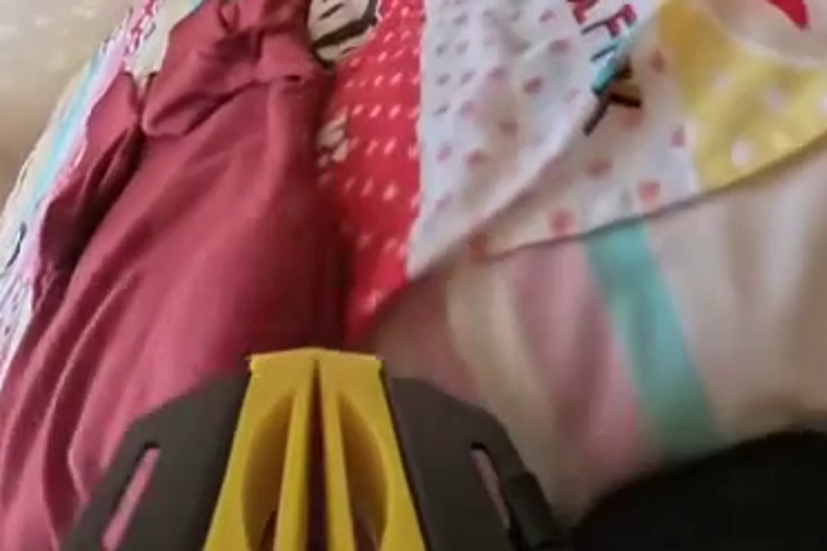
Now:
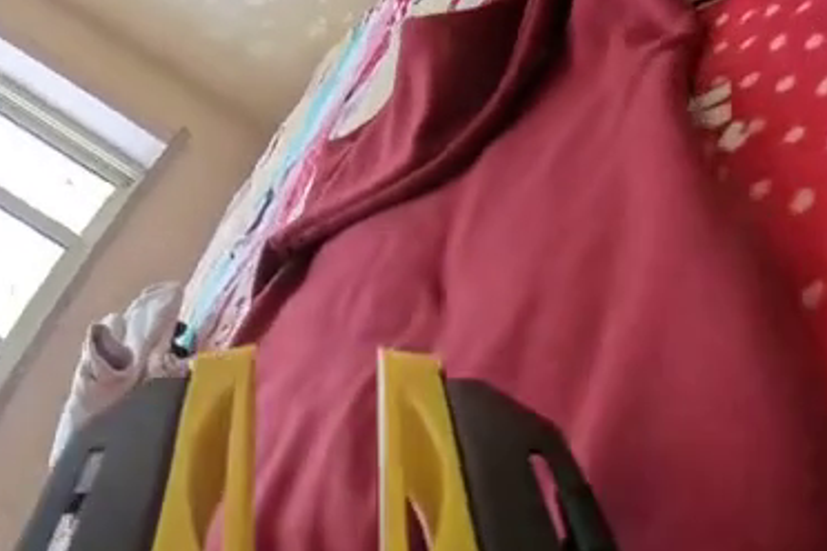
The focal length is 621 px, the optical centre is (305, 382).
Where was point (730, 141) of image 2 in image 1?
[339, 154]
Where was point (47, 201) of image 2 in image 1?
out of view
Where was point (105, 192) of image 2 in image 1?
out of view
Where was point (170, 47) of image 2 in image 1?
out of view
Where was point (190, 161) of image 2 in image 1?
out of view
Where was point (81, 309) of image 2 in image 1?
out of view
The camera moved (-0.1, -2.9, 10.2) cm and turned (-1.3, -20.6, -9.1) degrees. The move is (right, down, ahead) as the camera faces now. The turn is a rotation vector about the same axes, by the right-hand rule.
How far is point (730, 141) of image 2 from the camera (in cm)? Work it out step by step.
Match in image 1: (339, 154)
Lens distortion: too large to triangulate
Depth by eye ≈ 16.7 cm
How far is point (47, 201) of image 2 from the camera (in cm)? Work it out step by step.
Match in image 1: out of view, so can't triangulate
Depth by eye ≈ 205.5 cm
